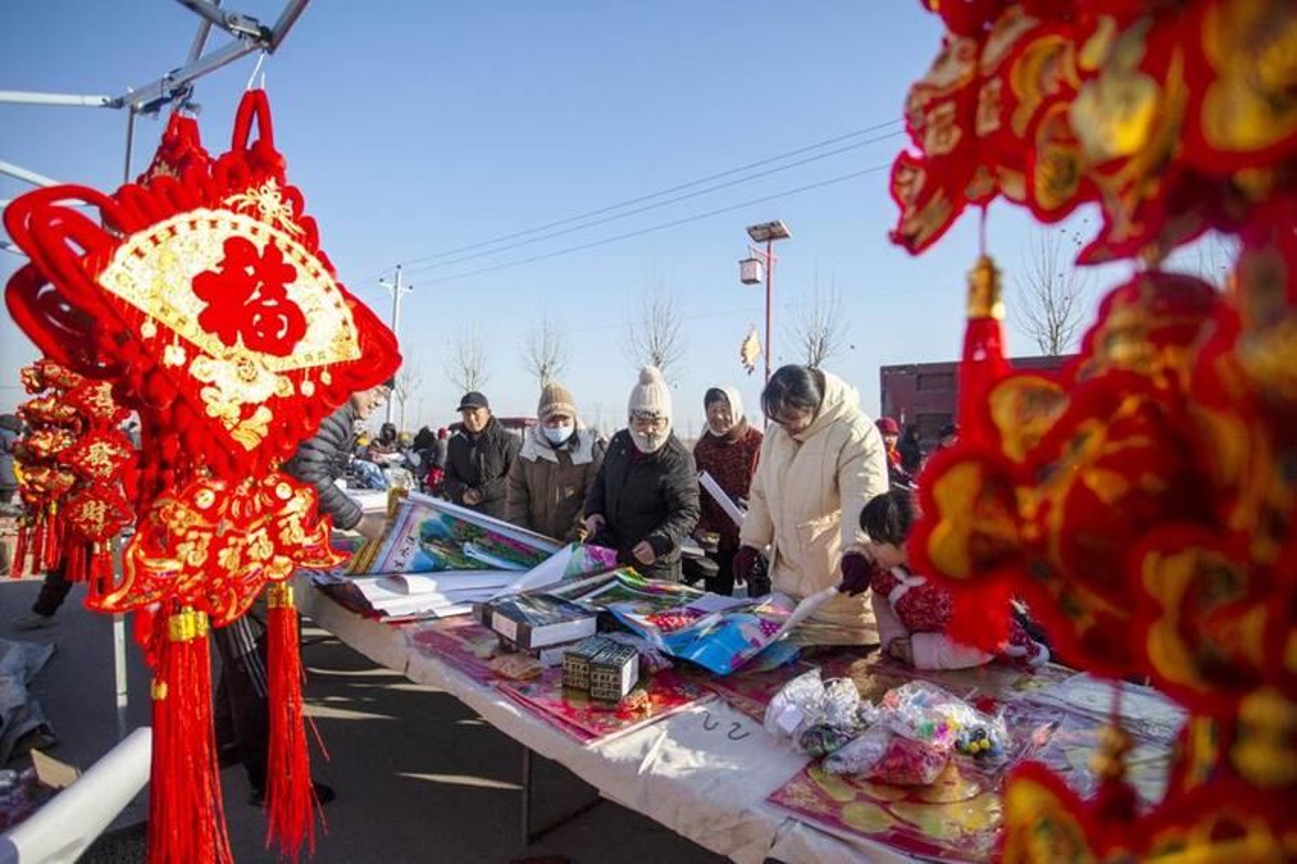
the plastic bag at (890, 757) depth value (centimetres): 163.6
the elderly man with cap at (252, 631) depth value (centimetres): 279.8
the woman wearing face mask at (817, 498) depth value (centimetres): 270.2
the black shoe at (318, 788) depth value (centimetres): 292.4
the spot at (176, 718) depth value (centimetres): 166.3
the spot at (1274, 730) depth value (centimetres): 78.2
